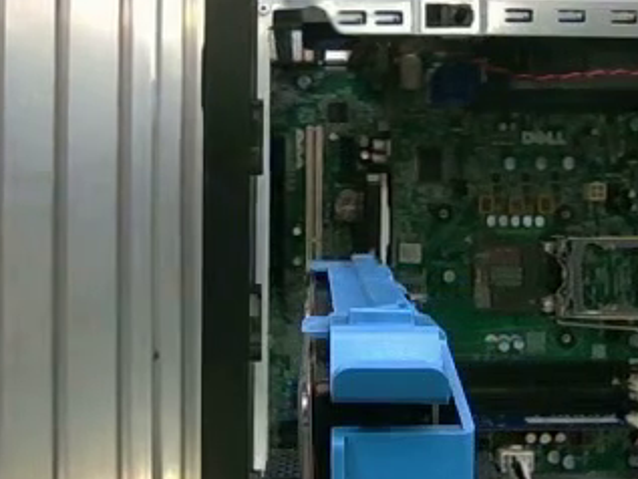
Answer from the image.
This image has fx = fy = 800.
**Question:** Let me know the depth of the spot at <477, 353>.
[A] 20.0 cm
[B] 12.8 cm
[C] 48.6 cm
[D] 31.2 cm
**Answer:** C

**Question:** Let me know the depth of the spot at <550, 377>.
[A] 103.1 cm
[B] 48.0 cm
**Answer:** B

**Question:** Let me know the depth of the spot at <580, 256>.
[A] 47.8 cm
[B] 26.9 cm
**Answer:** A

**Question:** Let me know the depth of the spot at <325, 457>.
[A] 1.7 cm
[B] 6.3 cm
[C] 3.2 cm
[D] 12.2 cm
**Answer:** D

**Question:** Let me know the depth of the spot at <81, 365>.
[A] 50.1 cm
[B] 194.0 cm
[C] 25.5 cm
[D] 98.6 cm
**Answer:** A

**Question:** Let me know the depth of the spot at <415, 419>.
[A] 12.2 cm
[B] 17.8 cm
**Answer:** A

